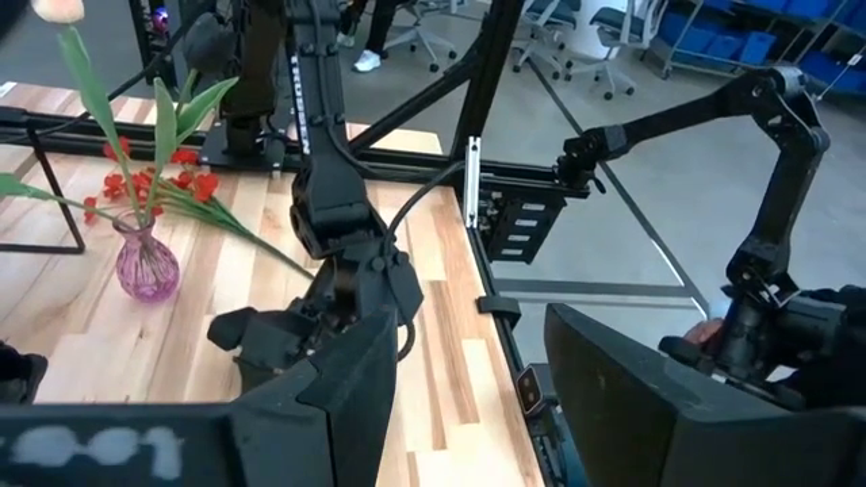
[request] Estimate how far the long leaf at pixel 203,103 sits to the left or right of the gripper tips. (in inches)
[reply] 8.7in left
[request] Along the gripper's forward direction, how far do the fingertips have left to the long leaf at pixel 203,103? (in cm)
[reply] 31.4cm
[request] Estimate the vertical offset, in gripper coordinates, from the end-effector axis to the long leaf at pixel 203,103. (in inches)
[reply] 1.7in up
